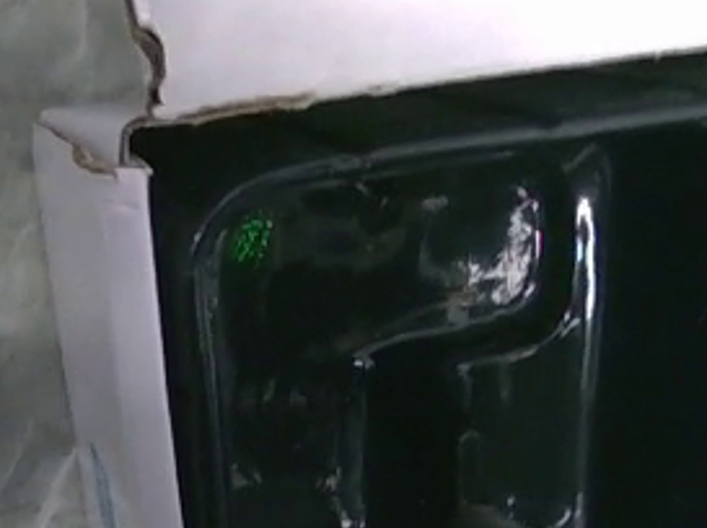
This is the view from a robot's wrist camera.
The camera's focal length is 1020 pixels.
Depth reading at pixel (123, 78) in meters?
0.182
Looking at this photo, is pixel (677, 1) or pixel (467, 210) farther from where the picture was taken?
pixel (467, 210)
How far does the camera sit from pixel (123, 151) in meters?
0.125
